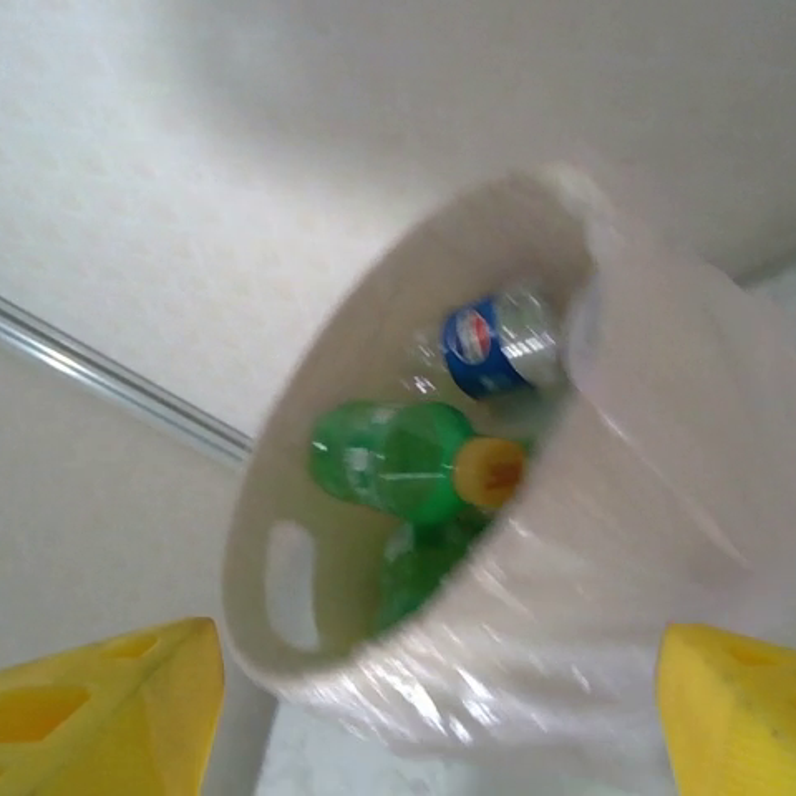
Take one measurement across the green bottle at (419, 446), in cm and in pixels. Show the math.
Actual size ≈ 5.9 cm
Edges: (396, 514), (434, 404)
Size in the image = √((434 - 396)² + (514 - 404)²) = 116 px
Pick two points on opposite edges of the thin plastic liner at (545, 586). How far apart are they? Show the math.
Actual size ≈ 18.4 cm
Edges: (432, 752), (746, 294)
Size in the image = √((746 - 432)² + (752 - 294)²) = 555 px
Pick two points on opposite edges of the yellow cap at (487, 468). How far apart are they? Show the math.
Actual size ≈ 3.1 cm
Edges: (480, 507), (494, 438)
Size in the image = √((494 - 480)² + (507 - 438)²) = 70 px
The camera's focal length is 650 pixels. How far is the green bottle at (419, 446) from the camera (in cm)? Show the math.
Depth = focal length × actual size / size in the image = 650 × 5.9 / 116 = 33.1 cm
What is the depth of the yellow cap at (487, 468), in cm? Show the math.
Depth = focal length × actual size / size in the image = 650 × 3.1 / 70 = 28.8 cm
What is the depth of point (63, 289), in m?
0.747
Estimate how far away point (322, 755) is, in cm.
67.6
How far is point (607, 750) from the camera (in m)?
0.210
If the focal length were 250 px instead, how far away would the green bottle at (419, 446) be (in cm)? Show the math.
Depth = focal length × actual size / size in the image = 250 × 5.9 / 116 = 12.7 cm
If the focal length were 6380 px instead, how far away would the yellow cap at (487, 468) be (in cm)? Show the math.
Depth = focal length × actual size / size in the image = 6380 × 3.1 / 70 = 282.5 cm
